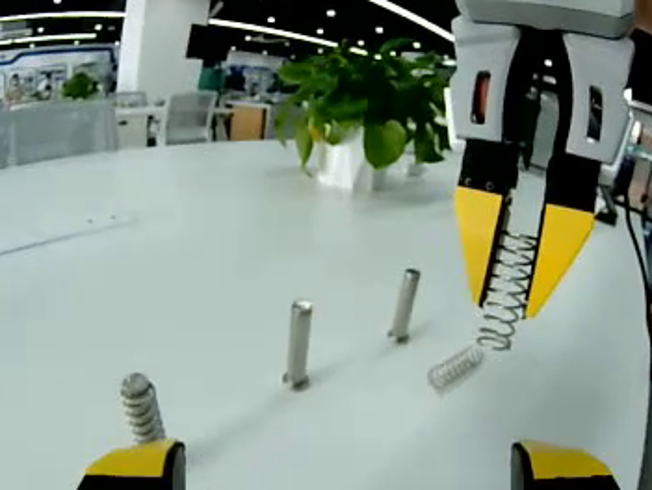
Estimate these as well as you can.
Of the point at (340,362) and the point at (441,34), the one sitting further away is the point at (441,34).
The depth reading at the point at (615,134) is 4.8 inches.
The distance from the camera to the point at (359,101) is 24.7 inches.
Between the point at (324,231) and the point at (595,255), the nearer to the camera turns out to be the point at (324,231).
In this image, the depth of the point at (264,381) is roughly 9.4 inches.
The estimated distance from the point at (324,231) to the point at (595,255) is 19.9 inches.
